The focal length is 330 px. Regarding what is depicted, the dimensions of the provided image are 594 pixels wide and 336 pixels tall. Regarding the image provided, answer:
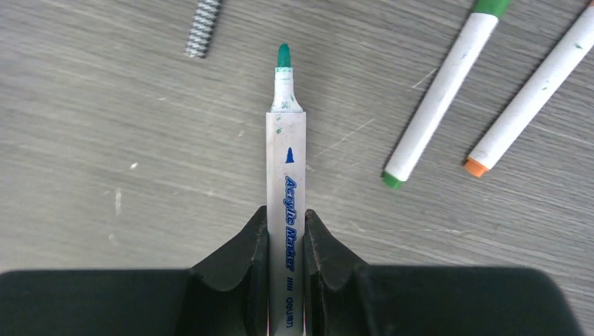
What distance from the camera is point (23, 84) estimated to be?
16.3cm

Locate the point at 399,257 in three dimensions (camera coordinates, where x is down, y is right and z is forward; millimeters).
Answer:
(56, 64, 206)

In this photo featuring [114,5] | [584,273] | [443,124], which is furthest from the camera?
[584,273]

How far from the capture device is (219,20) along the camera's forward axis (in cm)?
15.7

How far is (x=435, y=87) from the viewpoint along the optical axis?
16.7 cm

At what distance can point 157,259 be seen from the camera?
0.658 feet

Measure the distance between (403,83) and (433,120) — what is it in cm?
2.4

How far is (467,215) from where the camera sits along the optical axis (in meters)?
0.197

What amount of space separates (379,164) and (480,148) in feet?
0.174

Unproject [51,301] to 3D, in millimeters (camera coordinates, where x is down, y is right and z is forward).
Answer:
(13, -24, 31)

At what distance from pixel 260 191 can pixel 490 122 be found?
130 millimetres

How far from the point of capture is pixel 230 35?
15.9 centimetres

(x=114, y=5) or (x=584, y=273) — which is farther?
(x=584, y=273)

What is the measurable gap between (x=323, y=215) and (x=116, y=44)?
0.139m

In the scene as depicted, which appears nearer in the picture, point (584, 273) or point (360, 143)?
point (360, 143)

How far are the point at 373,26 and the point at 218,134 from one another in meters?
0.094

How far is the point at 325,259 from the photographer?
0.283ft

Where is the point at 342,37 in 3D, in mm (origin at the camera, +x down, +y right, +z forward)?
(-63, 22, 161)

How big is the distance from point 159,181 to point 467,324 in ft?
0.586

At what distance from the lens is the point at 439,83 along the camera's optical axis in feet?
0.544

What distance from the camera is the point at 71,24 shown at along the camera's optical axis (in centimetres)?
15.5

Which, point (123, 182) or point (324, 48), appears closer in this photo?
point (324, 48)

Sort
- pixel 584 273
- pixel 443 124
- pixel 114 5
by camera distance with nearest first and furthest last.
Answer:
pixel 114 5
pixel 443 124
pixel 584 273
